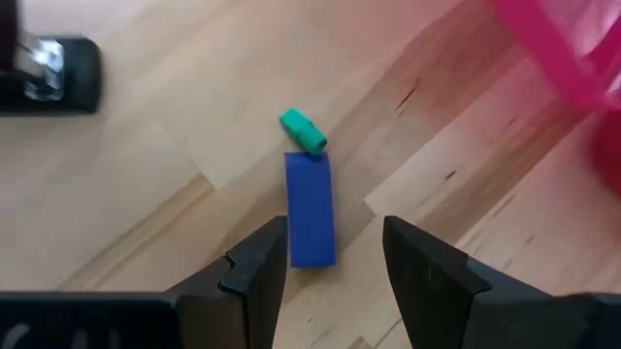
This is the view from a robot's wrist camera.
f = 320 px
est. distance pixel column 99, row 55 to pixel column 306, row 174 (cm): 10.9
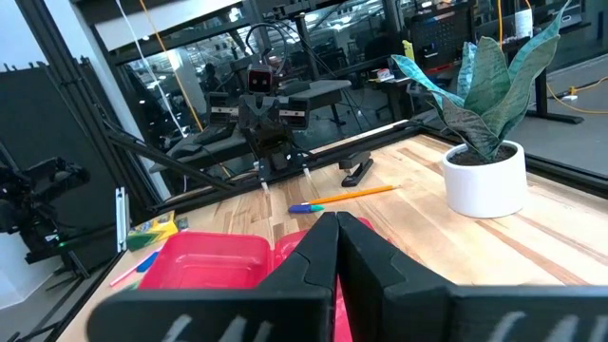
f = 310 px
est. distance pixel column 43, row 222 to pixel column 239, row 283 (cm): 61.6
